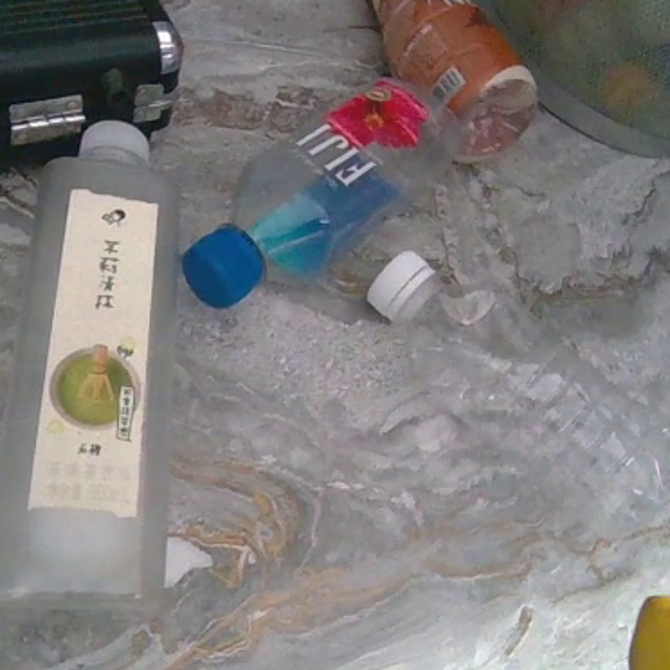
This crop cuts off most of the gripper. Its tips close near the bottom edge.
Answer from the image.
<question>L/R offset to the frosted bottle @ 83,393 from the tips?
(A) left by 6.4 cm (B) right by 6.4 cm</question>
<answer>A</answer>
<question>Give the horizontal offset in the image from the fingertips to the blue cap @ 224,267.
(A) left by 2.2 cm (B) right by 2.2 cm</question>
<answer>A</answer>
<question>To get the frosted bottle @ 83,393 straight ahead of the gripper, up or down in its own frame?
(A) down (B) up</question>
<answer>A</answer>
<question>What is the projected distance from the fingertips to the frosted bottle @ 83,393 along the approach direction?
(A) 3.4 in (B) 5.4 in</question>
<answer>B</answer>
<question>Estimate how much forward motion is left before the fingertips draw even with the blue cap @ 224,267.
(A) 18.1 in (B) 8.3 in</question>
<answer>B</answer>
